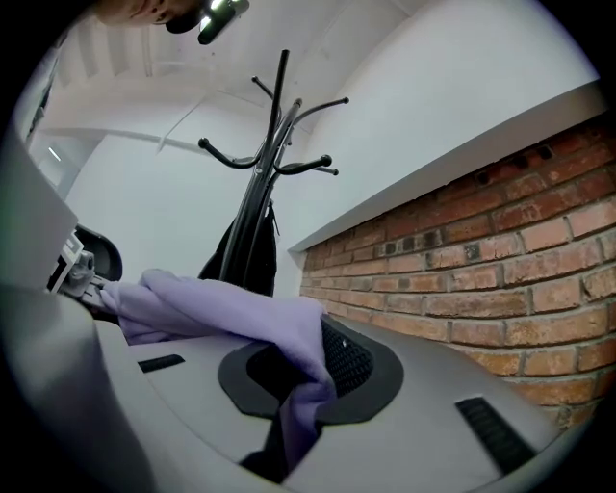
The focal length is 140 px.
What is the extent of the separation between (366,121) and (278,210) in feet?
2.82

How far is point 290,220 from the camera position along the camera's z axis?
3.792 ft

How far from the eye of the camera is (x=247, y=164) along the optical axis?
0.25 meters

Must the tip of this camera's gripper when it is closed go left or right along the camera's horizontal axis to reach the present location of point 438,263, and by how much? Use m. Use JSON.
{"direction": "right", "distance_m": 0.318}

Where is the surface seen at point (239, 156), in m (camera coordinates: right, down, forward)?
(-0.672, -0.809, 1.121)

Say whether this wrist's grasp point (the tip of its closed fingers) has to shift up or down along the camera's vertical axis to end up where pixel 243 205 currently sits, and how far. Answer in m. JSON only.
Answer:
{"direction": "up", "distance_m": 0.120}

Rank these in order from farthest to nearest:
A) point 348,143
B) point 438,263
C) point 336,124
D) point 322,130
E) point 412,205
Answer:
point 322,130 → point 336,124 → point 348,143 → point 412,205 → point 438,263

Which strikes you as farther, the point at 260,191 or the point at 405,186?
the point at 405,186

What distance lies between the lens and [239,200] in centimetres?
110.5

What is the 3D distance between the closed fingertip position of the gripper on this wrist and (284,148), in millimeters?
319

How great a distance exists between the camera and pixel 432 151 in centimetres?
22.3

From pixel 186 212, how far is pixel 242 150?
2.463 feet

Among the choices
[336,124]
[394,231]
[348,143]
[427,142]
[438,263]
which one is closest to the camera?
[427,142]

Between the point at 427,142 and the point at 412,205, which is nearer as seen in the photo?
the point at 427,142

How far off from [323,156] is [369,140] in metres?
0.38

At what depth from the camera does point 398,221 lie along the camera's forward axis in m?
0.43

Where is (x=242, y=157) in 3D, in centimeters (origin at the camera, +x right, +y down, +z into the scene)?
(-64.6, -80.0, 113.0)

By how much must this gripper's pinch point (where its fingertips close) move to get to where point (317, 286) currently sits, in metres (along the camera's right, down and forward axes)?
(0.032, 0.184, 0.705)

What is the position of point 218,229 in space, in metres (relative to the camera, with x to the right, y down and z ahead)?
(-0.713, -0.117, 0.987)

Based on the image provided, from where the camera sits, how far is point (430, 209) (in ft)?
1.11

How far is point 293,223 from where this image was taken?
1.07m

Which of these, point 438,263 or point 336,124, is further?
point 336,124

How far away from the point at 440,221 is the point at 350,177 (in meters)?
0.33

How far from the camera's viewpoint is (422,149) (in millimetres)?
247

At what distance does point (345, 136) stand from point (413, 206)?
53.6 cm

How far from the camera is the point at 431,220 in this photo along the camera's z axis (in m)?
0.33

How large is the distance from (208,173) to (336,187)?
1148 millimetres
